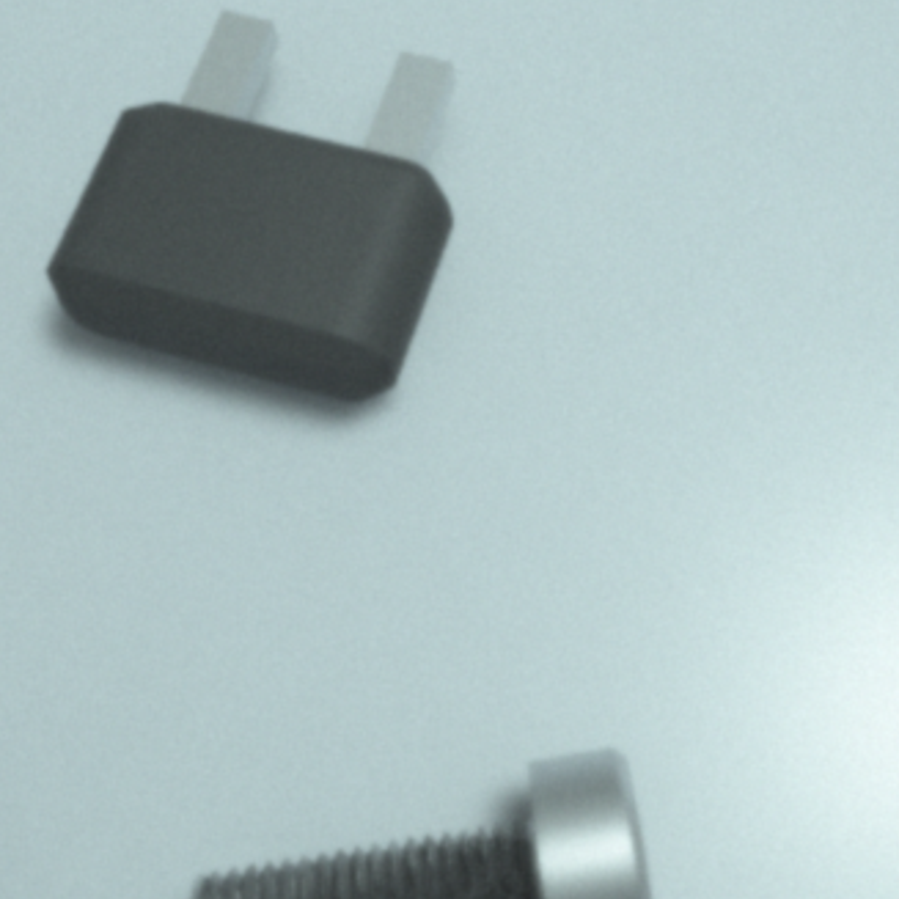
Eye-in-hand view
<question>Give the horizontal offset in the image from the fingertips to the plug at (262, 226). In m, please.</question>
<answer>left 0.024</answer>
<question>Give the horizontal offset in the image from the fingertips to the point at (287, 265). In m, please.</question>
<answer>left 0.021</answer>
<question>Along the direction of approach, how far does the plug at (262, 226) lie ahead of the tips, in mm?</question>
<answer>35</answer>
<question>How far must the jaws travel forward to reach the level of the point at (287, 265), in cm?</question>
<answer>3.3</answer>
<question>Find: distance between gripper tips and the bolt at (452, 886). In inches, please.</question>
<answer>0.2</answer>
